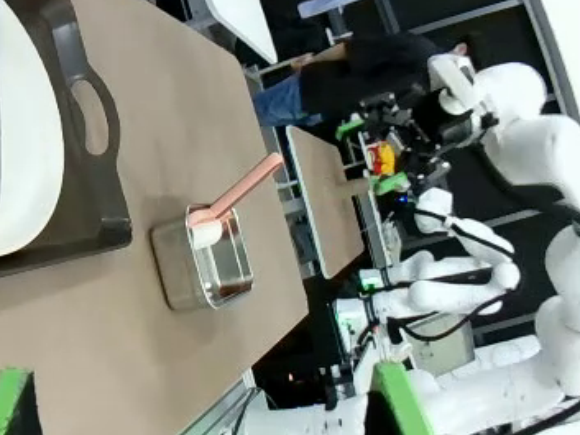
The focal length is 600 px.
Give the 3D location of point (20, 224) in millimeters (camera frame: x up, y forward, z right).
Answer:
(-5, 435, -210)

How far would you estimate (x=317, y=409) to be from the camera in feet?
3.697

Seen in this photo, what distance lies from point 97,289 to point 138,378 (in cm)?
10.5

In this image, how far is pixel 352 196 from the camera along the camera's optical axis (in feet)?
10.644

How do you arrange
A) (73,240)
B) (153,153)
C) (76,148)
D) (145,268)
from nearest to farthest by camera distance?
(73,240) < (76,148) < (145,268) < (153,153)

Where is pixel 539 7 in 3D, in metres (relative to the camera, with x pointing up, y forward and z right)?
(1.634, 4.285, 2.031)

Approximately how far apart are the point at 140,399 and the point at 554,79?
184.08 inches

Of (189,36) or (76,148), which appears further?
(189,36)

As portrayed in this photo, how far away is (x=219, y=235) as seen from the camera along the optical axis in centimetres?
78.0

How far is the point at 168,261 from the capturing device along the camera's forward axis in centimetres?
67.1

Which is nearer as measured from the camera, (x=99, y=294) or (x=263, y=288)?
(x=99, y=294)

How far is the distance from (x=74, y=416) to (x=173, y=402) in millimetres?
179

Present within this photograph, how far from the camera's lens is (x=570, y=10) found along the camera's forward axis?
13.689 feet

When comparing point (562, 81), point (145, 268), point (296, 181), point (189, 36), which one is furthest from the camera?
point (562, 81)

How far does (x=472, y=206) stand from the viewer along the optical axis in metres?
4.875

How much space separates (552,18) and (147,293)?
4.523m

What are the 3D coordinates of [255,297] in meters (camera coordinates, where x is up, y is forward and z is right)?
(-0.133, 0.980, -0.055)

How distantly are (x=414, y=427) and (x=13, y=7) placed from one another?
552 millimetres

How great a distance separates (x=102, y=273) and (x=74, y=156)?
0.121 m

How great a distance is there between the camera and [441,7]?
187.09 inches

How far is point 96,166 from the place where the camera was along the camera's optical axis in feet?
1.936

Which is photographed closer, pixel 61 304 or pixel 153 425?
pixel 61 304

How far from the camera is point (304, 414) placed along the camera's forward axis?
1.132 metres
